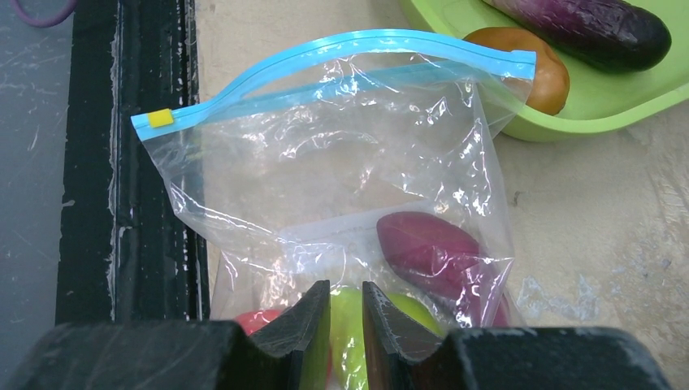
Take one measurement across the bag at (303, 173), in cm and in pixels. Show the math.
Real span ~ 25.8 cm
Endpoints: (157, 168), (502, 181)
Span in the image = sqrt((502 - 157)**2 + (181 - 168)**2) = 345 px
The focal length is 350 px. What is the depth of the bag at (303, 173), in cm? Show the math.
Distance from the camera = focal length * real span / span in the image = 350 * 25.8 / 345 = 26.2 cm
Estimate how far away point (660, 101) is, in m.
0.201
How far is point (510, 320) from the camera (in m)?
0.254
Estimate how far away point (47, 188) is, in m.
0.311
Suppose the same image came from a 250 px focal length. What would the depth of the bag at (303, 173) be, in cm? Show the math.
Distance from the camera = focal length * real span / span in the image = 250 * 25.8 / 345 = 18.7 cm
